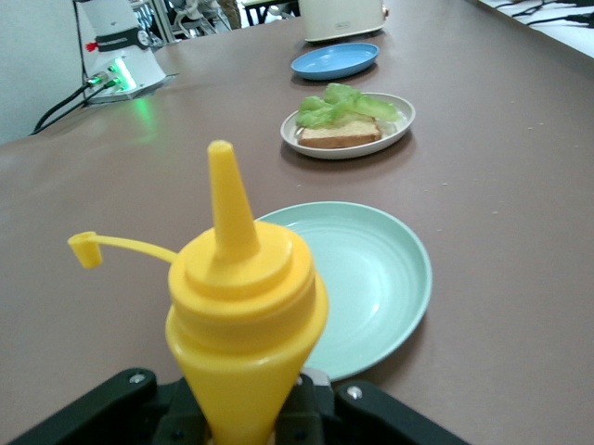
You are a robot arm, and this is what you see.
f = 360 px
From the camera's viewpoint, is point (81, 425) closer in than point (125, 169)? Yes.
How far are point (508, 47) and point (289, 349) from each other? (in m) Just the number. 0.86
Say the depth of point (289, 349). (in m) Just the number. 0.09
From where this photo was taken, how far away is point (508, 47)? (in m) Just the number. 0.73
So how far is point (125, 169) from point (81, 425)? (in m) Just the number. 0.59
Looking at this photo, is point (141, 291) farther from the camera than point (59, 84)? No.
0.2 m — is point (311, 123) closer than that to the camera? No.
